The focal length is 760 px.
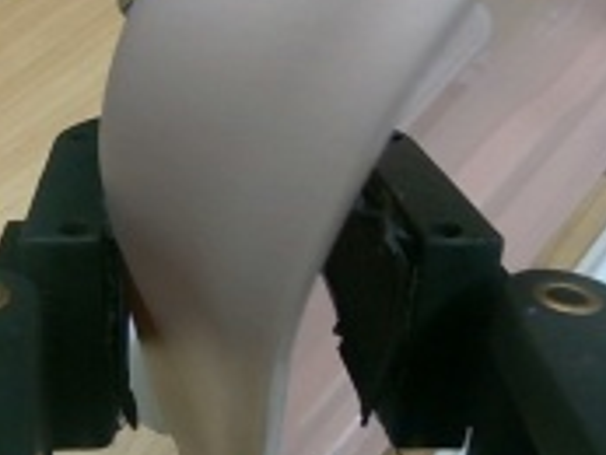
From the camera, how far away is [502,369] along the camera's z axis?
0.267ft

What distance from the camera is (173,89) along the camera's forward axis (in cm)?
7.6

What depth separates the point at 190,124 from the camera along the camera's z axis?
0.248 feet

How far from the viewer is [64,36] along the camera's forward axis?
0.42 metres

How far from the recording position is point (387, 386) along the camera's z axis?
0.09 meters

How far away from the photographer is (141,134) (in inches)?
3.13

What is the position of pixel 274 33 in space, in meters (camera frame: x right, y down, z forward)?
(-0.003, -0.018, 0.071)

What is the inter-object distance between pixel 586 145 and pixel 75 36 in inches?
11.25

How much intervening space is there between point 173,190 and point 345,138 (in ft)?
0.07

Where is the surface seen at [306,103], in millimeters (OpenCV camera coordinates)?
(0, -11, 70)

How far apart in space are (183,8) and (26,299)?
0.109ft

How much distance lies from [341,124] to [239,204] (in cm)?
1.3

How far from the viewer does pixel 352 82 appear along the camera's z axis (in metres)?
0.07

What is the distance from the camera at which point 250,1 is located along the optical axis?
7.2 centimetres

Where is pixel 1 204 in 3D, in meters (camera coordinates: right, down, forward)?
(-0.148, -0.011, 0.357)

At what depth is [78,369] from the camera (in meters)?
0.09

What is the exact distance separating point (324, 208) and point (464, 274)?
24 mm
